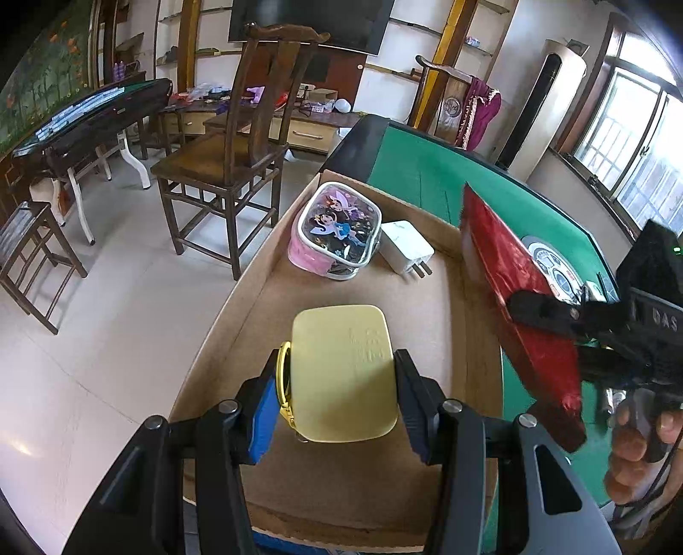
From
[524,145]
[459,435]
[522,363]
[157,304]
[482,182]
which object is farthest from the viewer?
[524,145]

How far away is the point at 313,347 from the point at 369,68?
7.647ft

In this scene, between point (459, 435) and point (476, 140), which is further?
point (476, 140)

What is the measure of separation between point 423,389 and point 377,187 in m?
0.341

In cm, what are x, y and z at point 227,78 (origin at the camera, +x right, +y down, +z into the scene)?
(-104.8, -193.5, 168.3)

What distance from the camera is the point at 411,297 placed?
9.52 inches

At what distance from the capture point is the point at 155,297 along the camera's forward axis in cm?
95.6

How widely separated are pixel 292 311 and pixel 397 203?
0.542 ft

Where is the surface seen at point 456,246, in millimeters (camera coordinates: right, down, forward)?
(137, -48, 285)

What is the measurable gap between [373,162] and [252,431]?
1.457ft

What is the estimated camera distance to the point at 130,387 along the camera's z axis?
71.8 cm

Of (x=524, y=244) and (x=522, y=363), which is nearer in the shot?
(x=522, y=363)

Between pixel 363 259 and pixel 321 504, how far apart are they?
0.187 meters

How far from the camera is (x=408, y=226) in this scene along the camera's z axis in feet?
0.884

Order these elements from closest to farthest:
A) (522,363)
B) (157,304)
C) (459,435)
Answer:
(459,435) < (522,363) < (157,304)

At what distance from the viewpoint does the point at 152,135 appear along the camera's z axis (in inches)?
61.55

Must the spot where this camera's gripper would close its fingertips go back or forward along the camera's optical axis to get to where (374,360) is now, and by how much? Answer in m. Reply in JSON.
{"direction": "back", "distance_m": 0.019}

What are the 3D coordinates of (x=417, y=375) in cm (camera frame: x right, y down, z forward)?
(3.0, 3.4, 9.5)

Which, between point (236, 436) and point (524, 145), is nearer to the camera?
point (236, 436)

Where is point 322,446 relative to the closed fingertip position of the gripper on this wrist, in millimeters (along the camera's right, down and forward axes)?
(-11, 69, 18)

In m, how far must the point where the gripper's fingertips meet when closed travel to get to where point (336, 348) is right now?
0.018

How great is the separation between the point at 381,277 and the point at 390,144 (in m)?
0.405

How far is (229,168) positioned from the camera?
2.259ft

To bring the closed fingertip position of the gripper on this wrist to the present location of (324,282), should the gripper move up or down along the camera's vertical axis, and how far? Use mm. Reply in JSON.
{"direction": "up", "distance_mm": 39}

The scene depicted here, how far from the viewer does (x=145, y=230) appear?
3.779 ft

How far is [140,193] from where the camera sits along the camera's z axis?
1.320 meters

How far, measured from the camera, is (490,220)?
13.1cm
